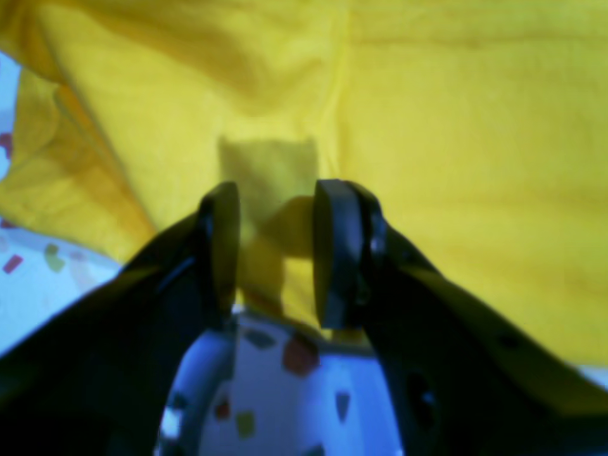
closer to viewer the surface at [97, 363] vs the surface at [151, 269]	surface at [97, 363]
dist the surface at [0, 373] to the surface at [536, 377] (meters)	0.080
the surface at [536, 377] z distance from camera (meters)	0.053
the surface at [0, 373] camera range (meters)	0.048
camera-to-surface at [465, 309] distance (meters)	0.067
